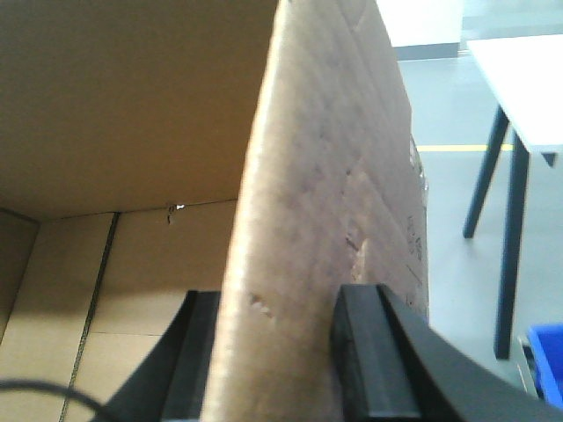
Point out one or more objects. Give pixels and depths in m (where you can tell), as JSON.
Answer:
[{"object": "white table", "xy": [527, 78]}, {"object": "big brown cardboard box", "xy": [326, 176], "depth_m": 0.108}, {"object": "blue plastic bin", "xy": [547, 360]}]

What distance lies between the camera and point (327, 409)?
99mm

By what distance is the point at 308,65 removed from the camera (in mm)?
102

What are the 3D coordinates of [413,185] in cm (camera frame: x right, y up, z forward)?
(6.2, 0.5, 20.4)

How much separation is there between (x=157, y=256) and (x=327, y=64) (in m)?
0.310

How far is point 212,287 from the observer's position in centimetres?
39.6

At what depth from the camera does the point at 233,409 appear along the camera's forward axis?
2.84 inches

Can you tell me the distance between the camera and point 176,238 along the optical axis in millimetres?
387

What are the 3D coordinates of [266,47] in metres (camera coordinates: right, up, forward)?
(-0.006, 0.057, 0.168)

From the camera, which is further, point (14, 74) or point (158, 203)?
point (158, 203)

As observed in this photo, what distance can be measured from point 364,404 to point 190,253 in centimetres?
32.2

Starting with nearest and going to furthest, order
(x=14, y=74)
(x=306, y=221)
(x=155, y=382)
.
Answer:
(x=155, y=382) → (x=306, y=221) → (x=14, y=74)

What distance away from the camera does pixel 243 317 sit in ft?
0.252

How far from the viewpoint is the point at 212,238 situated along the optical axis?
0.386 m

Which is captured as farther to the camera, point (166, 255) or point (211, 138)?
point (166, 255)

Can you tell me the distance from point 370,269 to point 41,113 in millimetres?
233

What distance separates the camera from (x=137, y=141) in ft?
0.975

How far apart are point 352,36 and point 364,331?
8.5cm
